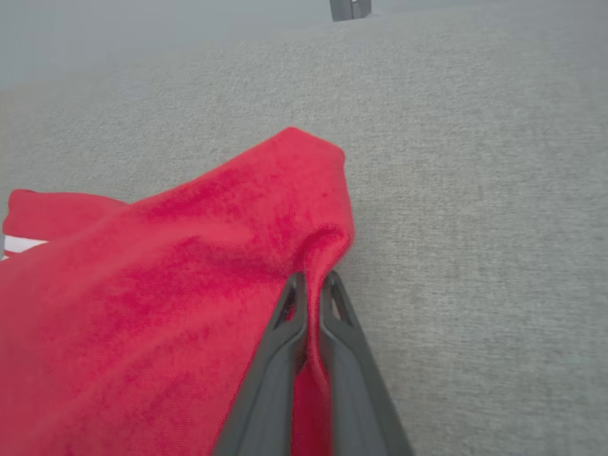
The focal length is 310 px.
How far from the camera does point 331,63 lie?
9.21 inches

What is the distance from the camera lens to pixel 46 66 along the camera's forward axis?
694 millimetres

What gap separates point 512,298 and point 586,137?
0.102 m

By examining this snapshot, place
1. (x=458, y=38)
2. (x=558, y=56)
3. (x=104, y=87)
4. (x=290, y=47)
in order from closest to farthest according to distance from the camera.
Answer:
(x=558, y=56)
(x=458, y=38)
(x=290, y=47)
(x=104, y=87)

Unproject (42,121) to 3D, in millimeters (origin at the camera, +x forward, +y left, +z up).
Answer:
(288, 246, 100)

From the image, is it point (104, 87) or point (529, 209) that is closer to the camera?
point (529, 209)

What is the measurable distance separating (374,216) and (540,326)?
0.075 metres

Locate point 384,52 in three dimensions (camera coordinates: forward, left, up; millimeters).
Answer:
(231, -60, 131)

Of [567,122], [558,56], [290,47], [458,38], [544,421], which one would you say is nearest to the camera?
[544,421]

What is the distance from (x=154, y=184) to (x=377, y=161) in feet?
0.441

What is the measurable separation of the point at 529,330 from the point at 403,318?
0.144 ft

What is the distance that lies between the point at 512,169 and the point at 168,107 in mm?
236

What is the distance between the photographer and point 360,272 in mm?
133

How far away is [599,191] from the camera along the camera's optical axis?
0.134 m

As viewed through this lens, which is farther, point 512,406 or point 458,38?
point 458,38

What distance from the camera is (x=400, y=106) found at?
0.188m

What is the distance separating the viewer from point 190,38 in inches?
23.45

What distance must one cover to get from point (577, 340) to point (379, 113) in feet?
0.474

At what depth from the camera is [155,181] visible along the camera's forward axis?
0.195m

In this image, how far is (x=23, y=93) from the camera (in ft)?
1.192

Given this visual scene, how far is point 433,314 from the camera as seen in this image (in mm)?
119

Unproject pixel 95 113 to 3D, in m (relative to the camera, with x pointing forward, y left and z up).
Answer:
(0.268, 0.181, 0.099)
